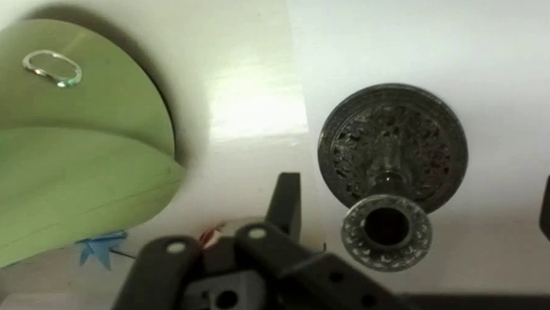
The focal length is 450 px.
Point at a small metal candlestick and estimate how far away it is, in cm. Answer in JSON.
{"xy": [393, 151], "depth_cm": 26.9}
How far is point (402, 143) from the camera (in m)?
0.275
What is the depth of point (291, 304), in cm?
9.4
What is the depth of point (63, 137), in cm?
22.4
